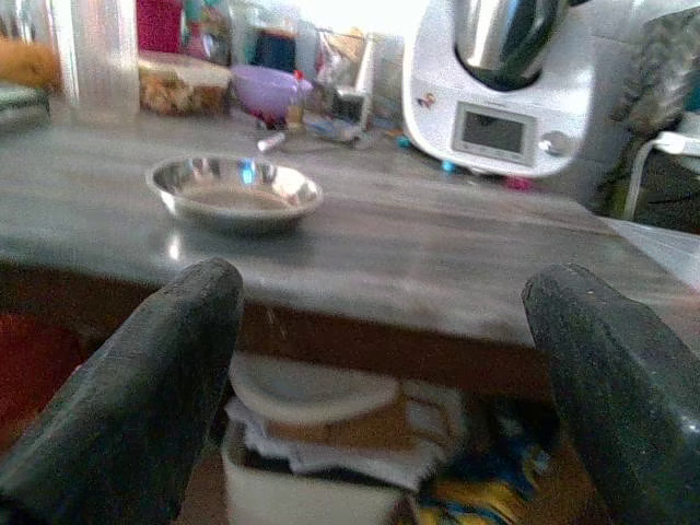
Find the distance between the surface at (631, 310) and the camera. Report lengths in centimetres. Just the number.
7.5
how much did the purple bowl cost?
can't tell from a photo
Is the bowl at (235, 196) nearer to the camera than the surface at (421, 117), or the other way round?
bowl at (235, 196)
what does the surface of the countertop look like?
it's grey with blurry, streaky lighter and darker bands.
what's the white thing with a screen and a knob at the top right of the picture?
a kitchen food processor
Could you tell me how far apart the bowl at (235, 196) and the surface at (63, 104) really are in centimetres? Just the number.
35.2
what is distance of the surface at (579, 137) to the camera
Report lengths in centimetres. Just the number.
63.8
